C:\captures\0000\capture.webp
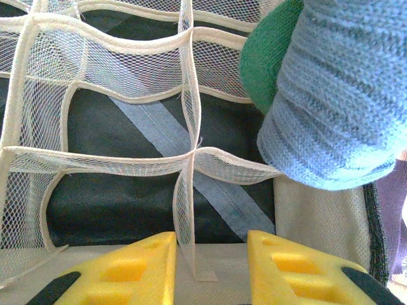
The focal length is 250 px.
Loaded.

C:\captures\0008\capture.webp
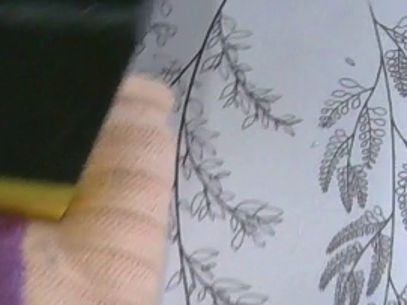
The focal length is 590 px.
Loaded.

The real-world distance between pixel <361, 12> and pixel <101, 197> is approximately 99mm.
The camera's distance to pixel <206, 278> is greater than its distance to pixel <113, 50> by 61mm.
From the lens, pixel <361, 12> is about 180mm away.
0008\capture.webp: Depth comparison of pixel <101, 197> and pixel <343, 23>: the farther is pixel <343, 23>.
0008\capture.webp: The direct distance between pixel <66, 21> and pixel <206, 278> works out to 84mm.
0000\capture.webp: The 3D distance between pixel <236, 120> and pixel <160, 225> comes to 104mm.
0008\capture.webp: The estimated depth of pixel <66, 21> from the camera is 84mm.
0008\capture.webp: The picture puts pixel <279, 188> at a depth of 157mm.
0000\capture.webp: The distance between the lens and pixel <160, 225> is 180mm.
